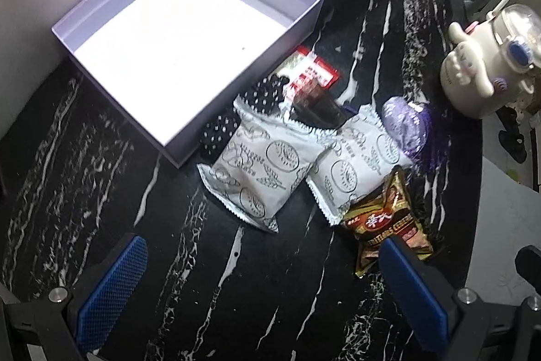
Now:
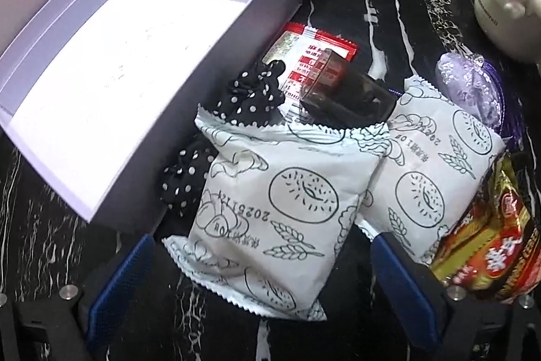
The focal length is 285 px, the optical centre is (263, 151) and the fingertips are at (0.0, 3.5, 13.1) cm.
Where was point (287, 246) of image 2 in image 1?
[268, 179]
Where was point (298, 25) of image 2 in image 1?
[305, 49]
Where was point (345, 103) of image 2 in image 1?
[318, 112]
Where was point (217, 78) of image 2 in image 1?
[249, 77]
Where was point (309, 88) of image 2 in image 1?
[299, 97]
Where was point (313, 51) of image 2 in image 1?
[310, 71]
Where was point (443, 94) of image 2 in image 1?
[381, 122]
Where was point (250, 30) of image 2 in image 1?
[276, 50]
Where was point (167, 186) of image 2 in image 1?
[207, 135]
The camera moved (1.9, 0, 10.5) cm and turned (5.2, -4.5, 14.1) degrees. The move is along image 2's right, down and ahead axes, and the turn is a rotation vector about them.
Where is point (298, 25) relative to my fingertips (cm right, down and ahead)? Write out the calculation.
Match in image 1: (305, 49)
Lens distortion: small
Corrected for the turn = (305, 49) rotated by (-5.2, 4.5, -14.1) degrees = (304, 67)
Shift in y = 67 − 25 = 42 px
Pixels from centre = 67 − 151 = -84 px
Depth = (focal length × move down − pixels from centre × move ahead) ÷ shift = (285 × 0 − (-84) × 10.5) ÷ 42 = (0 − (-882)) ÷ 42 = 882 ÷ 42 = 21.0 cm
Right of the camera ≈ 2.8 cm
Down from the camera ≈ -9.9 cm
Offset = (right, down, depth) − fingertips = (2.8, -9.9, 21.0) − (0.0, 3.5, 13.1) = (2.8, -13.4, 7.9) cm
Between the fingers? no
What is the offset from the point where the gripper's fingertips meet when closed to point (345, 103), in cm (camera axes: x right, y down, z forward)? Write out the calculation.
Match in image 1: (318, 112)
Lens distortion: small
Corrected for the turn = (318, 112) rotated by (-5.2, 4.5, -14.1) degrees = (333, 122)
Shift in y = 122 − 103 = 19 px
Pixels from centre = 122 − 151 = -29 px
Depth = (focal length × move down − pixels from centre × move ahead) ÷ shift = (285 × 0 − (-29) × 10.5) ÷ 19 = (0 − (-304.5)) ÷ 19 = 304.5 ÷ 19 = 16.0 cm
Right of the camera ≈ 4.8 cm
Down from the camera ≈ -2.8 cm
Offset = (right, down, depth) − fingertips = (4.8, -2.8, 16.0) − (0.0, 3.5, 13.1) = (4.8, -6.3, 2.9) cm
Between the fingers? no
